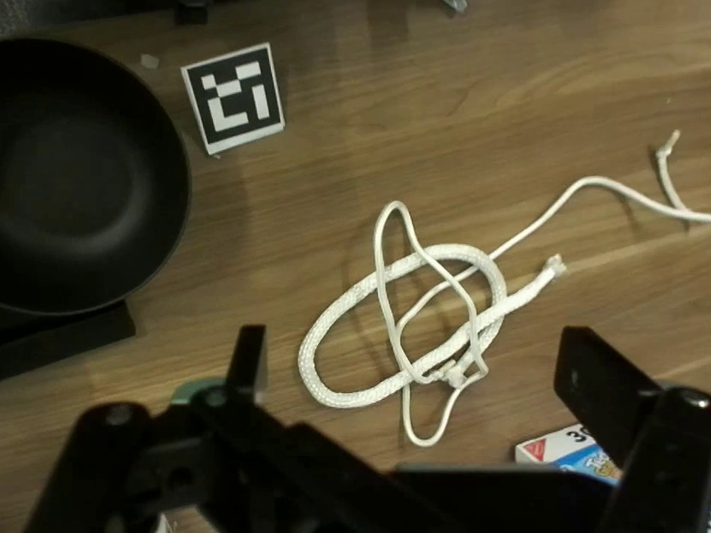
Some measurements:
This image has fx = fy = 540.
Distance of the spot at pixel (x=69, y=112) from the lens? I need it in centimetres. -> 38.0
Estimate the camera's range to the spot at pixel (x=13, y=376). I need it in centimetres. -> 40.4
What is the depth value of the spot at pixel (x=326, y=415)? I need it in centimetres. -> 50.4
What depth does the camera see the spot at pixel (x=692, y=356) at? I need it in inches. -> 25.0
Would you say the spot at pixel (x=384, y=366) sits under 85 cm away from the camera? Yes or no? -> yes
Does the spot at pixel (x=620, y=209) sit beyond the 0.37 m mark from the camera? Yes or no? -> yes
